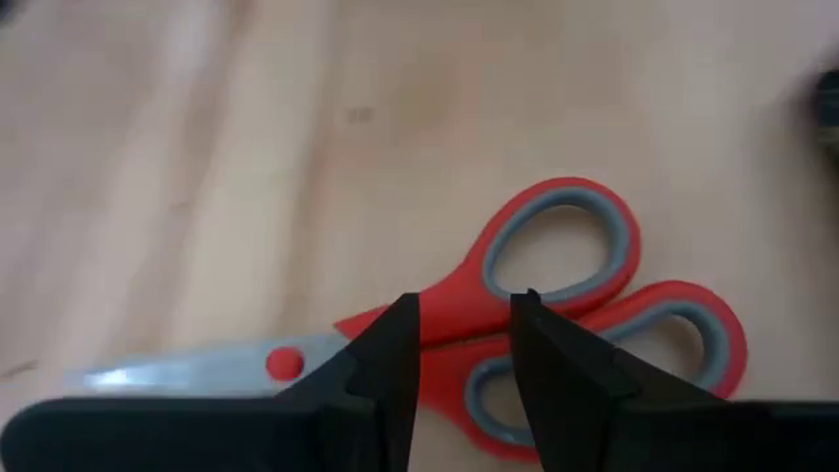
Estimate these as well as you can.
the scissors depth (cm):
11
